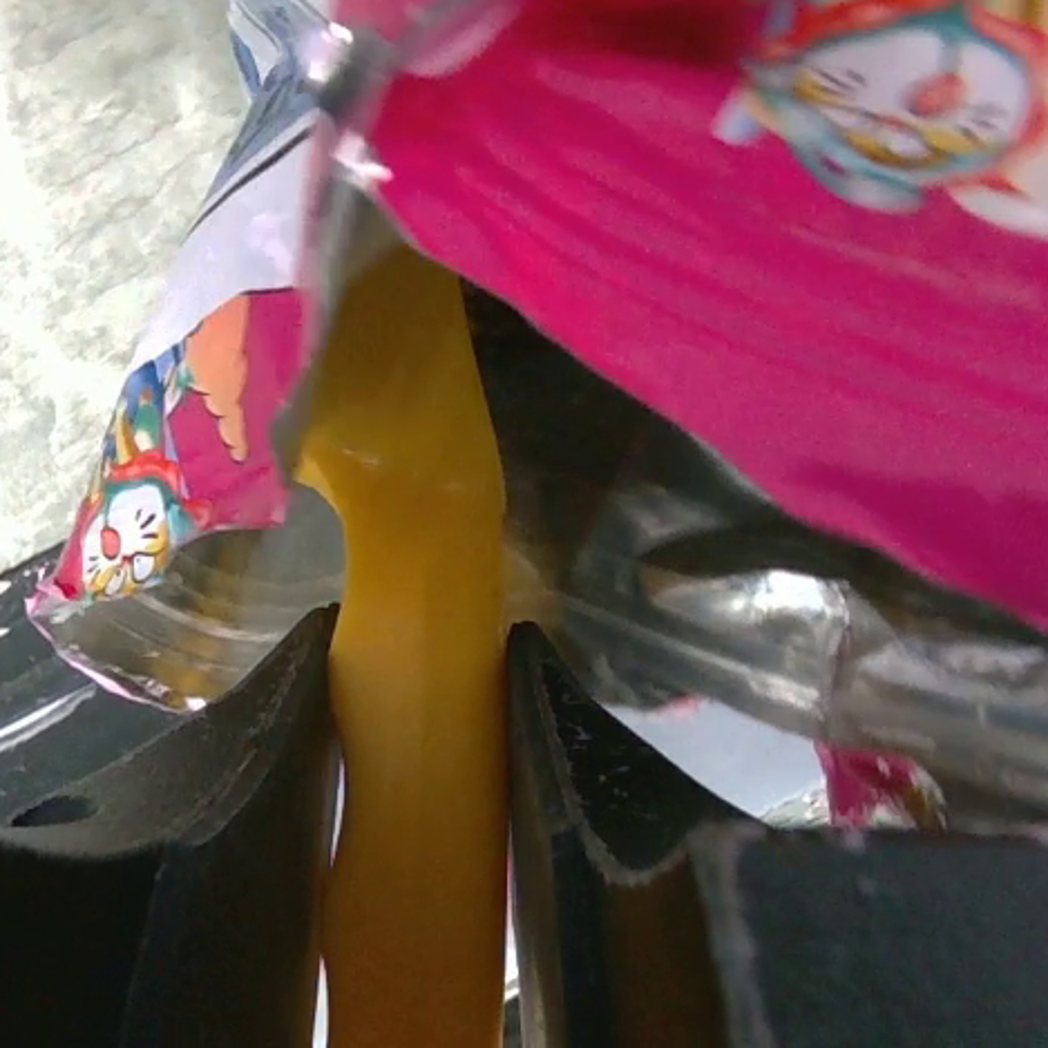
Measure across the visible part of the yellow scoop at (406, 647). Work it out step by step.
True size ≈ 2.3 cm
Opposite edges: (332, 651), (504, 644)
Size in pixels = √((504 - 332)² + (651 - 644)²) = 172 px
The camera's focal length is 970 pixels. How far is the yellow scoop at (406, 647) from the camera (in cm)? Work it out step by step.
Depth = focal length · true size / size in pixels = 970 · 2.3 / 172 = 13.0 cm
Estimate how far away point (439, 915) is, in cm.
11.6
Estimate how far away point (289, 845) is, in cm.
9.2
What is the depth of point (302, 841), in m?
0.10
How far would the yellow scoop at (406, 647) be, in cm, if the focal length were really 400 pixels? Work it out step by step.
Depth = focal length · true size / size in pixels = 400 · 2.3 / 172 = 5.3 cm
